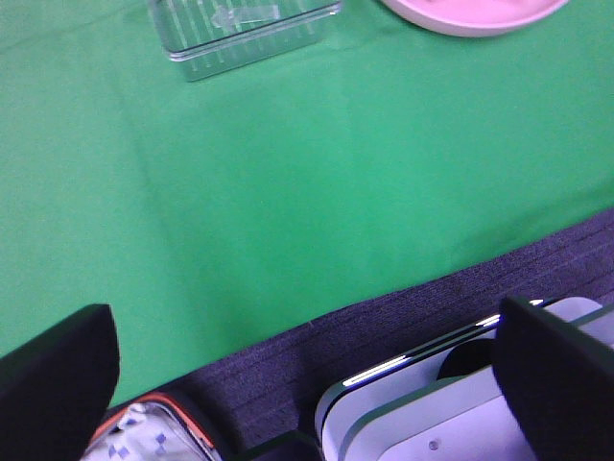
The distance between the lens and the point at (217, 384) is 0.980 metres.
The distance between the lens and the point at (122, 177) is 0.358 metres.
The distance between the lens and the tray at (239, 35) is 0.339 metres.
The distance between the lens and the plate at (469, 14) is 0.393 metres.
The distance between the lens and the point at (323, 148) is 0.372 metres.
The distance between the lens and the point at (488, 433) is 0.501 metres.
